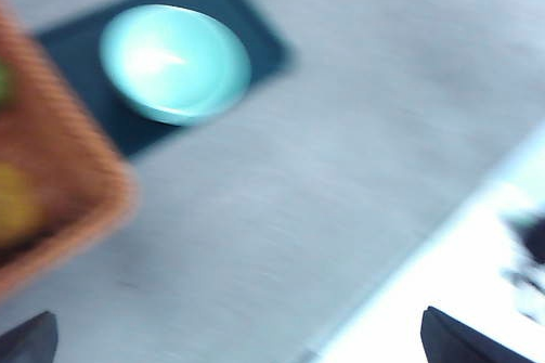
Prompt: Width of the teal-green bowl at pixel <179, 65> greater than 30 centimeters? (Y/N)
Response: N

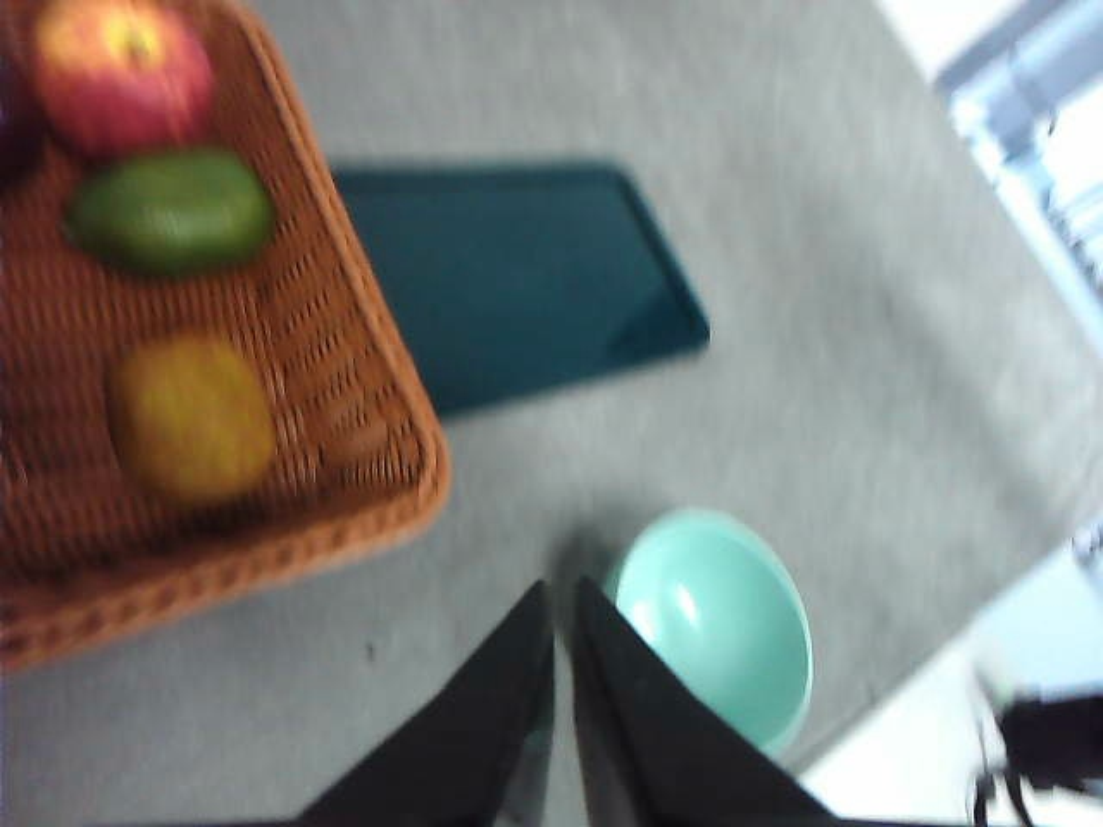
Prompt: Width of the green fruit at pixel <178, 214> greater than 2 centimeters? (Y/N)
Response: Y

